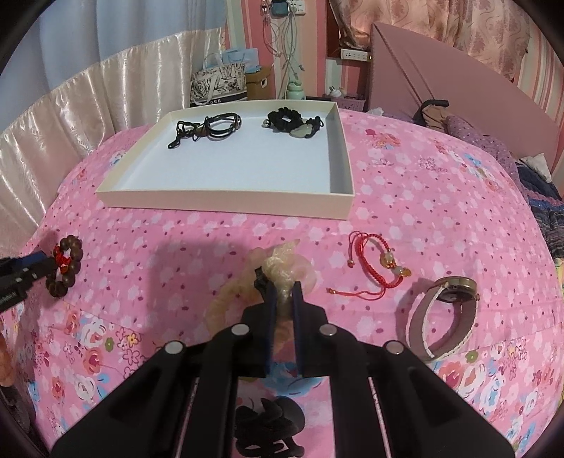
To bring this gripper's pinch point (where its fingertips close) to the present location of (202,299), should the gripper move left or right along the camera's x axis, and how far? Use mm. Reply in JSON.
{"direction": "left", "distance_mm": 68}

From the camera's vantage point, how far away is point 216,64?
89.0cm

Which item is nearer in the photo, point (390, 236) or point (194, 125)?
point (390, 236)

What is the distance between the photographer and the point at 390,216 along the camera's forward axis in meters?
0.211

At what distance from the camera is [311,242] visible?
19.8 cm

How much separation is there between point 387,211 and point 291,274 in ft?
0.487

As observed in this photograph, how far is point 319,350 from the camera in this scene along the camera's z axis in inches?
2.64

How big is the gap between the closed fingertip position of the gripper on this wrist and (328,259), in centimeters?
7.0

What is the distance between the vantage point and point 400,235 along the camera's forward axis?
19.5 cm

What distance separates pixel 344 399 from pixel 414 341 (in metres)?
0.123

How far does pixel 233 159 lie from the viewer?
282 mm

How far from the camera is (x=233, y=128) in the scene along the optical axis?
31.9cm

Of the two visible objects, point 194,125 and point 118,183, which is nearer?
point 118,183

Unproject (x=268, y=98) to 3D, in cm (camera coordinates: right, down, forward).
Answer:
(-8.0, -75.5, 106.8)

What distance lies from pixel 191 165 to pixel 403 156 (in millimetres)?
306

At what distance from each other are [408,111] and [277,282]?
126.0 cm

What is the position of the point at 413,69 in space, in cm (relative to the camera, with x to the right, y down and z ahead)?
(68.7, -84.5, 74.0)

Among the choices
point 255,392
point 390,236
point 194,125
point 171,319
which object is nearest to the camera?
point 255,392

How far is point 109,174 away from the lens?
0.240 metres

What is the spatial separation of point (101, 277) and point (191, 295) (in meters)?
0.129

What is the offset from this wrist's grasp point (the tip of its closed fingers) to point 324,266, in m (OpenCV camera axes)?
(0.035, -0.006, 0.053)

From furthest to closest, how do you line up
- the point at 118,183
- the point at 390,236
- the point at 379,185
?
the point at 118,183
the point at 379,185
the point at 390,236

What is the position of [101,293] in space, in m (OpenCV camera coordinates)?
(-0.197, 0.068, 0.168)

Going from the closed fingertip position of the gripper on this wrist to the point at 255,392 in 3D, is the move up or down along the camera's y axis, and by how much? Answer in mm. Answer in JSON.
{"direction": "down", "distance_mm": 78}

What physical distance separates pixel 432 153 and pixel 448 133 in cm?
81.3

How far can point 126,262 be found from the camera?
191mm

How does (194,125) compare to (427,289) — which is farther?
(194,125)
